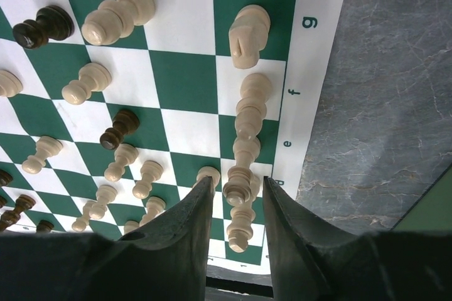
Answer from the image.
What lateral offset do the fingertips have to make up to be aligned with the board at (176,81)? (Unit: centimetres)
left by 3.5 centimetres

Q: how far are the fingertips from the pale pawn at (49,147)? (Unit: centimetres)
around 14.9 centimetres

What's the left-right separation from the fingertips to the dark pawn at (53,25)? (Unit: centimetres)
left by 9.0 centimetres

gripper pushed 10 centimetres where it points... still short of the dark pawn at (53,25)?
no

The board at (176,81) — how far ahead of the fingertips along the approach axis? (Unit: centimetres)
around 4.8 centimetres

